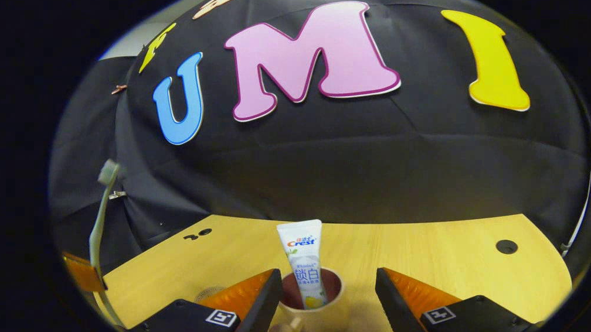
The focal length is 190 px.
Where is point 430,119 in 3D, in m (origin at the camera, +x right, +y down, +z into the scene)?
(0.237, -0.107, 0.269)

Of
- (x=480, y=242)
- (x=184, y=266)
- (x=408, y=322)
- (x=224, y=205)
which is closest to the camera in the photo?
(x=408, y=322)

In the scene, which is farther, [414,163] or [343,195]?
[343,195]

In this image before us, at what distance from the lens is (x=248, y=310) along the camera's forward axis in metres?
0.072

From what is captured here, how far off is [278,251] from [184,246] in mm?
359

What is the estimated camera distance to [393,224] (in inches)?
14.79

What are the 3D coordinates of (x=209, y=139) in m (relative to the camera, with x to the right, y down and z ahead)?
(-0.250, -0.093, 0.499)

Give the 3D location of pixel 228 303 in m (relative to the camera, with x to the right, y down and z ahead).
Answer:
(-0.045, 0.088, 0.078)

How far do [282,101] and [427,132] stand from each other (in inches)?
11.43

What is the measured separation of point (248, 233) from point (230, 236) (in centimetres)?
6.2

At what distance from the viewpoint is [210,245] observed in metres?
0.473

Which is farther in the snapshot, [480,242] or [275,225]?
[275,225]

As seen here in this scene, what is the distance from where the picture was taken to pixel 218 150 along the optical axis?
1.643 feet

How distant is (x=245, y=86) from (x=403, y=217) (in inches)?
19.57

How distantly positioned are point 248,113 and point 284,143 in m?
0.116

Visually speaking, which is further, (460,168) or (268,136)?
(268,136)

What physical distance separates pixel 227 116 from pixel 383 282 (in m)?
0.478

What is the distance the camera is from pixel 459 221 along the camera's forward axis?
0.284 m

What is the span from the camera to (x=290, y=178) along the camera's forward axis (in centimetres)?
44.8

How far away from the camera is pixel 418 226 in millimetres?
331

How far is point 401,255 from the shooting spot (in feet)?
0.857

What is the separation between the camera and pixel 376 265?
257 millimetres

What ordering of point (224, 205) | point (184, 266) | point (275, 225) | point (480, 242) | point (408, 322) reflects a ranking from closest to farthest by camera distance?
point (408, 322)
point (480, 242)
point (184, 266)
point (275, 225)
point (224, 205)
